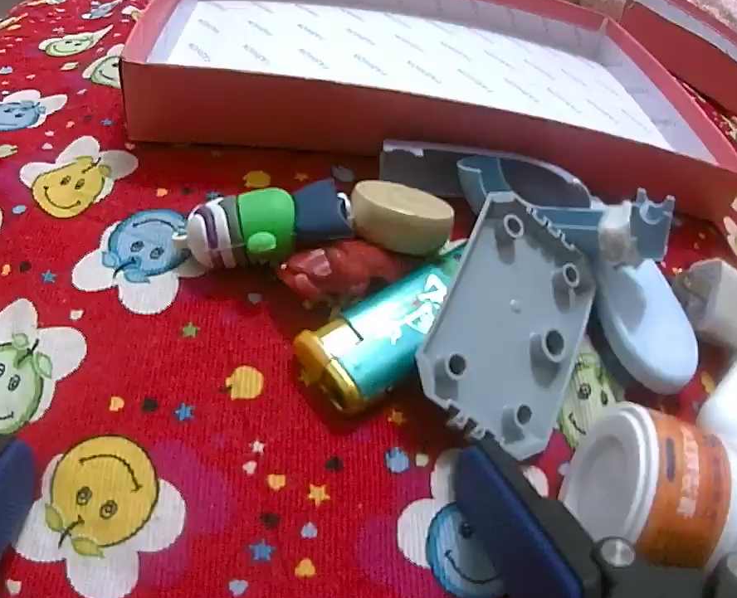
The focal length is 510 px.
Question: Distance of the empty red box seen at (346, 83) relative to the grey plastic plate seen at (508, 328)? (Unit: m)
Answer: Roughly 0.087 meters.

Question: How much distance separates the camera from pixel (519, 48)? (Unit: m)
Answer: Roughly 0.288 meters.

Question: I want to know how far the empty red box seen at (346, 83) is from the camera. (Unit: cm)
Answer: Roughly 14.9 centimeters.

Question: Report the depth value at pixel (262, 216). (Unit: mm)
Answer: Roughly 129 millimeters.

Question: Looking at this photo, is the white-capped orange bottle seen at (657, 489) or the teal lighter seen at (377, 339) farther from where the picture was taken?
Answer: The teal lighter.

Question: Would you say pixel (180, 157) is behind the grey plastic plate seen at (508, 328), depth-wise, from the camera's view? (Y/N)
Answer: Y.

